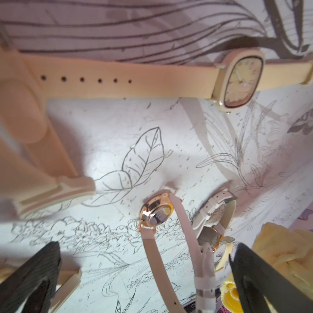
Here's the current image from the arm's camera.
Question: What is the Euclidean distance from the gripper fingertips to the rose-gold watch at 155,214?
Answer: 1.6 in.

